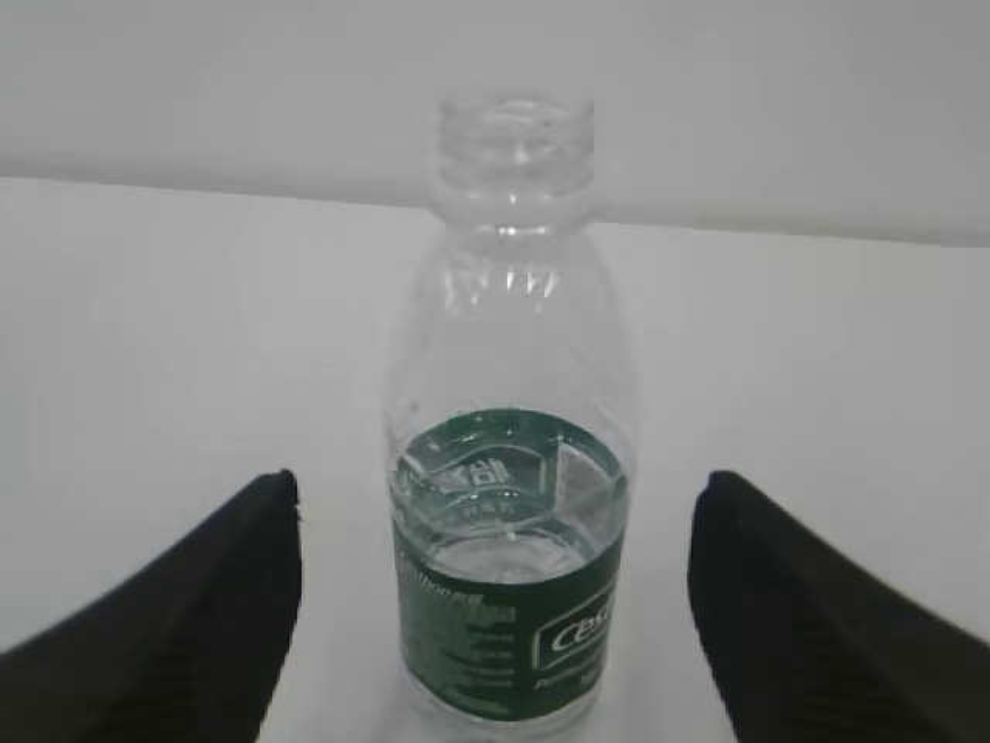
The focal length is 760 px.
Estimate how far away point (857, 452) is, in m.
0.31
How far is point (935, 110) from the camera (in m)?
0.42
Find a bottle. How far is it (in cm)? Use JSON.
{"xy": [466, 457], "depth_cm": 16.3}
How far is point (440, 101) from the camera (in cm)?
45.9
